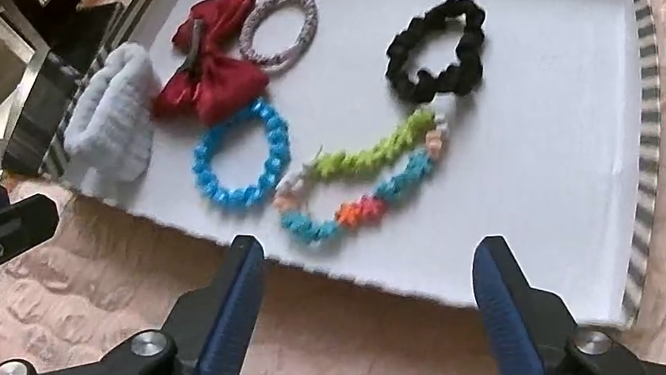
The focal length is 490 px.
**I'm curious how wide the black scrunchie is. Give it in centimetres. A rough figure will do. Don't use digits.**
Five centimetres.

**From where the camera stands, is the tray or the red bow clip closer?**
The tray.

